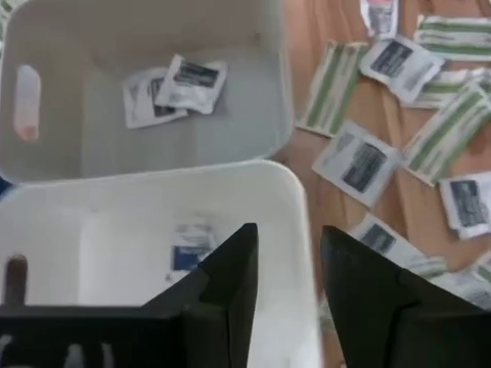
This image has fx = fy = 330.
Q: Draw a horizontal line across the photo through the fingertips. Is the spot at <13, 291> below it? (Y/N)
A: Y.
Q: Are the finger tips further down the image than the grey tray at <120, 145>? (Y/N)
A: Y.
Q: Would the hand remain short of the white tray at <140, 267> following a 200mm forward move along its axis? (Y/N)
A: N
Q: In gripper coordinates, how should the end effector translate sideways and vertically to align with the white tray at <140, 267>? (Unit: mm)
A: Aligning the claw with the white tray at <140, 267> in the gripper's frame takes 110mm left and 95mm down.
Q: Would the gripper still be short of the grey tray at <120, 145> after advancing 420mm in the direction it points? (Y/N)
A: N
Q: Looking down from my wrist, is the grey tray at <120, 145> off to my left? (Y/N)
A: Y
